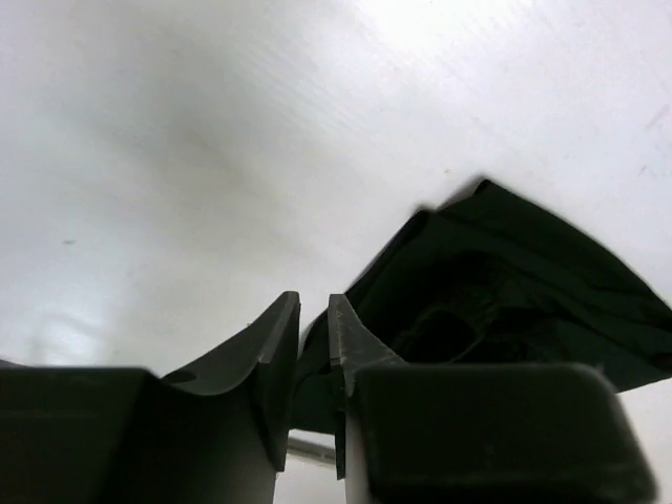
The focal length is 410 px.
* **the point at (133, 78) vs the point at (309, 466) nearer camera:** point at (133, 78)
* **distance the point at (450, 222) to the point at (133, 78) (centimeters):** 18.1
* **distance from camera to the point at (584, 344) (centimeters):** 31.3
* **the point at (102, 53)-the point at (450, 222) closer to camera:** point at (102, 53)
